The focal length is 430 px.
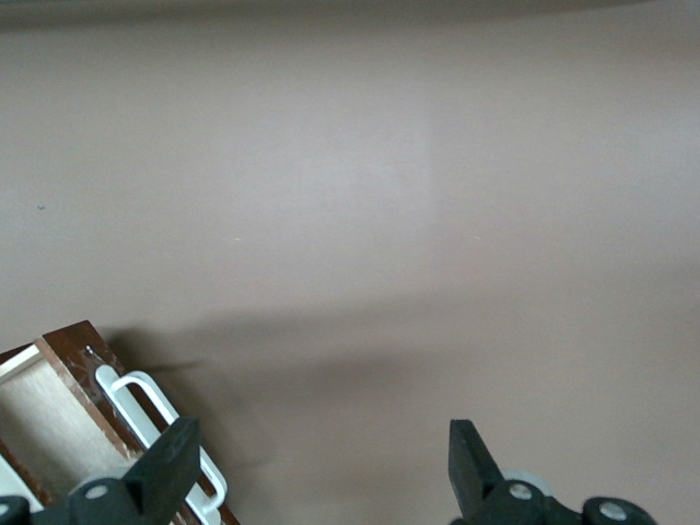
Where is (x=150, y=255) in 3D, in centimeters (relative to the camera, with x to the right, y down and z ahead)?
(-27.7, -1.8, 57.8)

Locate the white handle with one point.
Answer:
(159, 421)

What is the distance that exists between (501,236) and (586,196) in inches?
5.30

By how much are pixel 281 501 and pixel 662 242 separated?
2.222ft

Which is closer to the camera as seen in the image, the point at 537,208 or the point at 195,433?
the point at 195,433

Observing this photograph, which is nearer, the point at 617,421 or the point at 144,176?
the point at 144,176

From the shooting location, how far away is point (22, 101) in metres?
0.547

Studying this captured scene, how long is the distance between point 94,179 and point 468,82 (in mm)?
520

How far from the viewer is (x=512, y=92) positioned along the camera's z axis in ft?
1.895

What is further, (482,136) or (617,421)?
(617,421)

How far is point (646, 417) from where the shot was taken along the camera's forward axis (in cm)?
64.2

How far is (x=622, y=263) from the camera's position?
2.011ft

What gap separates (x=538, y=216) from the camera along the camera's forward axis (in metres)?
0.599

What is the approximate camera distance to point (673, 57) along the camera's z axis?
22.98 inches

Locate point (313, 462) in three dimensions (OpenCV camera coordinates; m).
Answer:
(-0.059, 0.286, 0.625)

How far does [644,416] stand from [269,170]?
2.185ft

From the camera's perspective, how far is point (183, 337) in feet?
1.948

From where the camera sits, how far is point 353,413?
619 millimetres
